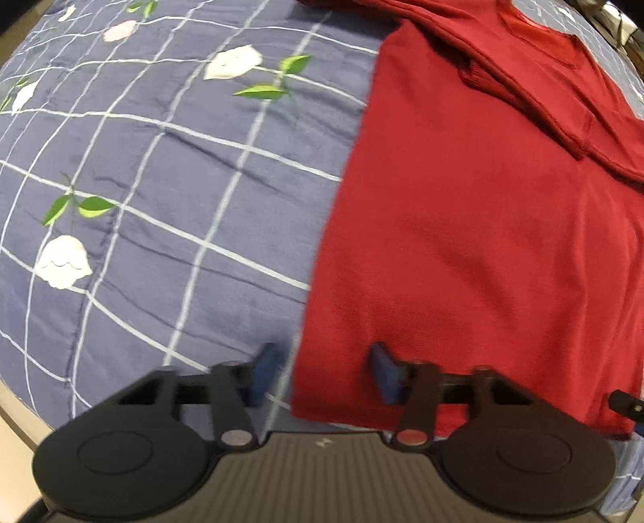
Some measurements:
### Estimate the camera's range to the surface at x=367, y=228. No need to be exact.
16 centimetres.

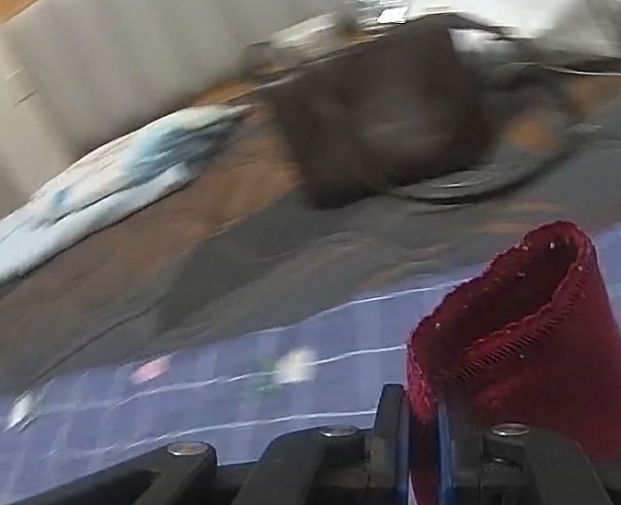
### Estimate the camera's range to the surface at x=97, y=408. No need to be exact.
78 centimetres.

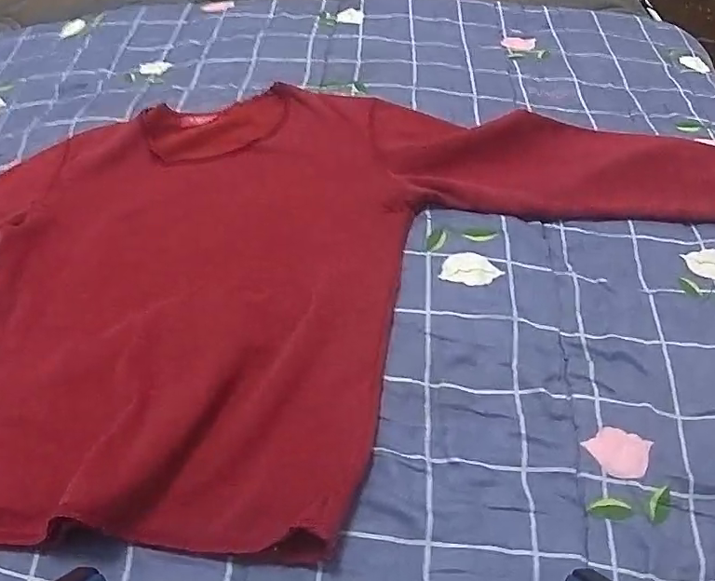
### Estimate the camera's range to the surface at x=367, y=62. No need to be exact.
84 centimetres.

